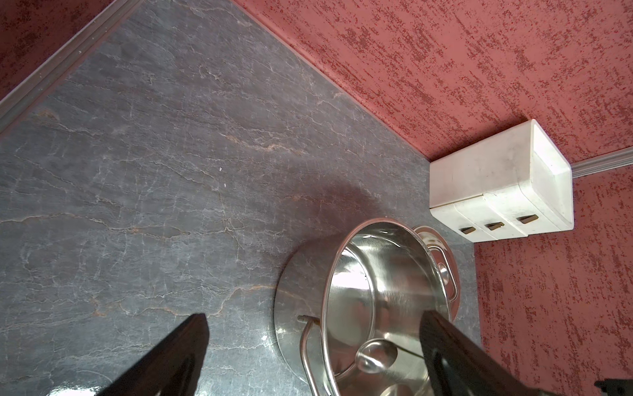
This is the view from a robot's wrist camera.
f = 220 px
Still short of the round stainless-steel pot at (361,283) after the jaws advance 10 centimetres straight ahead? Yep
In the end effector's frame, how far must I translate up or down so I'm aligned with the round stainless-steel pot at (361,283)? Down: 299 millimetres
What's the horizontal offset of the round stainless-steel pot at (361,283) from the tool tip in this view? Right: 106 millimetres
